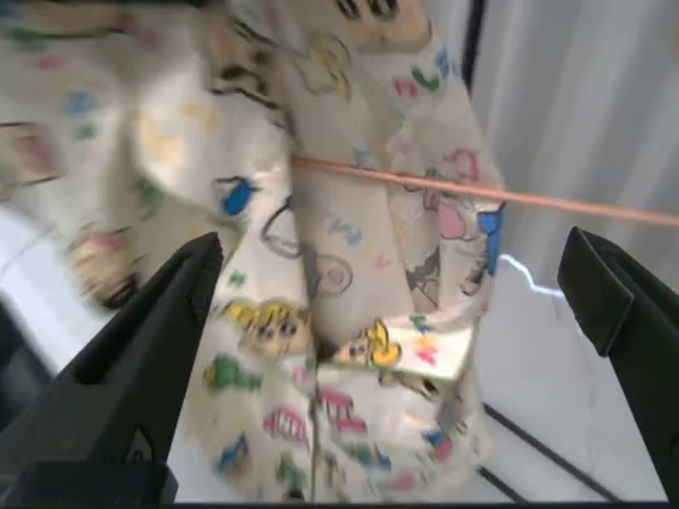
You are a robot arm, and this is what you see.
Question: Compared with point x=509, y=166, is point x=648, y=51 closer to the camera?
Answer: Yes

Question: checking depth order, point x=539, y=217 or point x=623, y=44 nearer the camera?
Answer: Point x=623, y=44

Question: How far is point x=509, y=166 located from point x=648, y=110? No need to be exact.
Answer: 15 inches

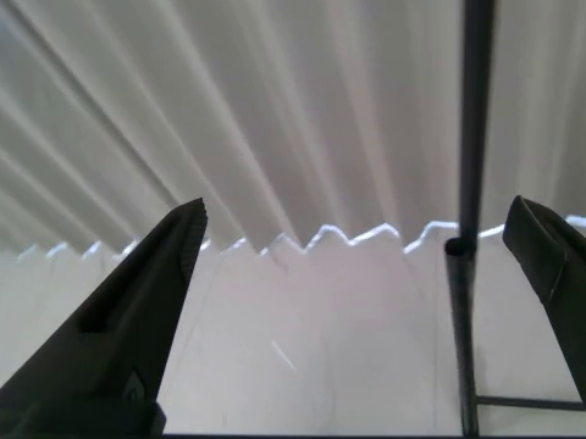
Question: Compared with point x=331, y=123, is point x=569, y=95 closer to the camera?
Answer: Yes

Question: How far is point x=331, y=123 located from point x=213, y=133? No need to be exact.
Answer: 13 inches

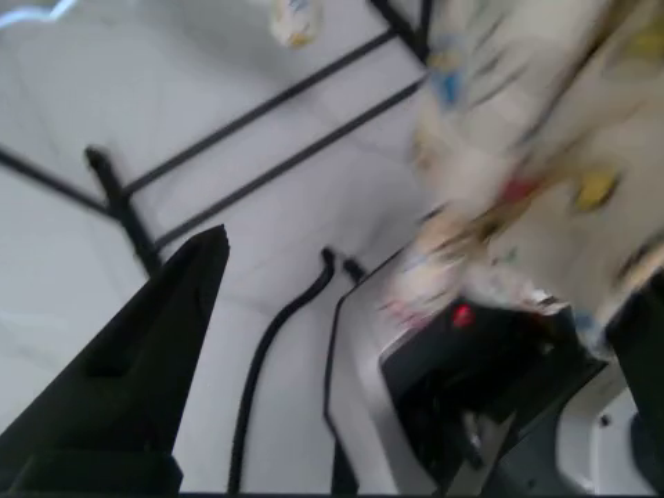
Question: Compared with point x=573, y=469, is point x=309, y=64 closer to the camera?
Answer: No

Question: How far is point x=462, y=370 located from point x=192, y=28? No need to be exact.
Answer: 38 inches

